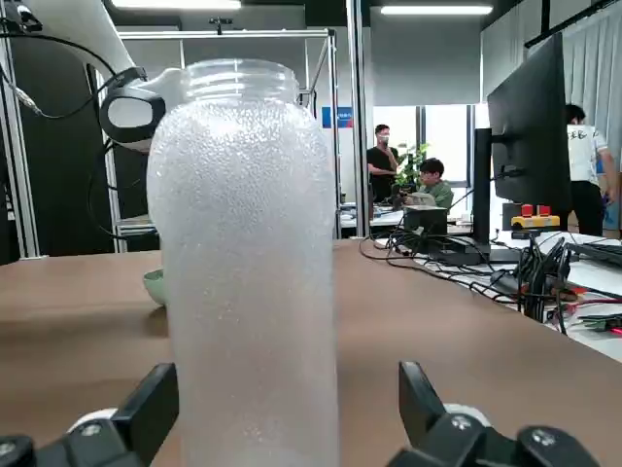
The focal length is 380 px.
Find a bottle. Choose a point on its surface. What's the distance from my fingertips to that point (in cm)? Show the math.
Where the fingertips would meet: at (291, 367), depth ~ 15.6 cm
Bottle: at (240, 182), depth ~ 15.0 cm
Forward = object depth - fingertip depth = 15.0 - 15.6 = -0.6 cm
Right of the fingertips ~ -2.0 cm
Down from the fingertips ~ -7.6 cm
Total distance = sqrt(forward**2 + right**2 + down**2) = sqrt((-0.6)**2 + (-2.0)**2 + (-7.6)**2) = 7.9 cm
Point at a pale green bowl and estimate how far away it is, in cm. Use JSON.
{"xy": [154, 292], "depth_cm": 59.8}
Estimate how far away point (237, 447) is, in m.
0.162
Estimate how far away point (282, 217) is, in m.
0.156
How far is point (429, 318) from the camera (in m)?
0.538
